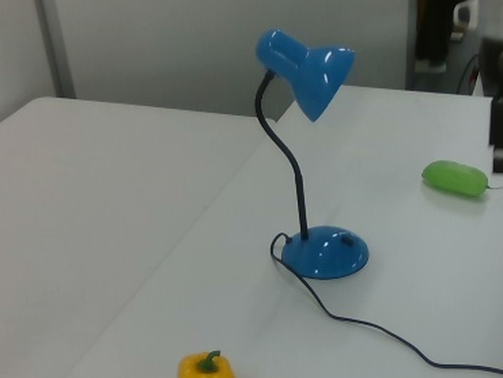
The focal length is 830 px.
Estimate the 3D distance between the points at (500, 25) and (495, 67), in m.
0.053
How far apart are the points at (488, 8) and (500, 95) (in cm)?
10.6
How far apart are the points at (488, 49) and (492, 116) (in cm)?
8.2
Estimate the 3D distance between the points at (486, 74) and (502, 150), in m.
0.096
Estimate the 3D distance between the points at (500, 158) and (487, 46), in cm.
13.8
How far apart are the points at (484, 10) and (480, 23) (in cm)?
1.9
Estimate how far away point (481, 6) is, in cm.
99.4
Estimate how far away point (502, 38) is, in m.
1.002
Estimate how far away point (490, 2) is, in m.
0.979
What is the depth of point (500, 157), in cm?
105.7
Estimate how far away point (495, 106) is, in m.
1.009
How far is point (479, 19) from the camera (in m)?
1.009
